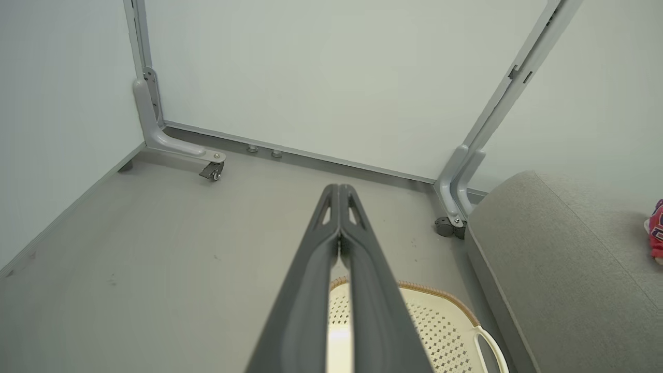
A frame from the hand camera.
1. Please compare pixel (55, 217) and pixel (562, 63) and say which is nearer to the camera.
Pixel (55, 217).
2. Pixel (227, 341) is how far from the camera?
About 18.1 inches.
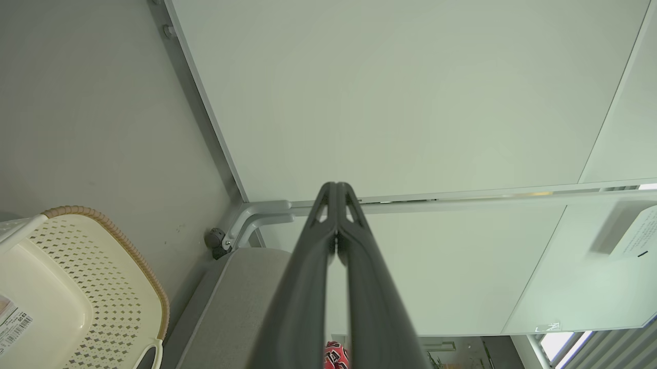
3. Please compare pixel (69, 129) and pixel (224, 116) and say which is nearer to the camera.
Pixel (69, 129).
4. Pixel (67, 125) is how far from the camera?
About 16.9 inches.
